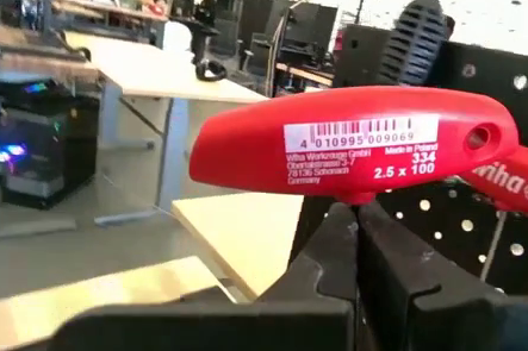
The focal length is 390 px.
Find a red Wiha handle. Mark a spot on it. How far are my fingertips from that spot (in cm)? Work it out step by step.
Where the fingertips would meet: pixel (349, 223), depth ~ 10.9 cm
Red Wiha handle: pixel (349, 143), depth ~ 8.4 cm
Forward = object depth - fingertip depth = 8.4 - 10.9 = -2.5 cm
Right of the fingertips ~ -0.2 cm
Down from the fingertips ~ -2.2 cm
Distance = sqrt(forward**2 + right**2 + down**2) = sqrt((-2.5)**2 + (-0.2)**2 + (-2.2)**2) = 3.3 cm
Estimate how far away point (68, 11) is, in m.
4.334
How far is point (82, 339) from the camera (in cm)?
3.5
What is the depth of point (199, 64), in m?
2.251
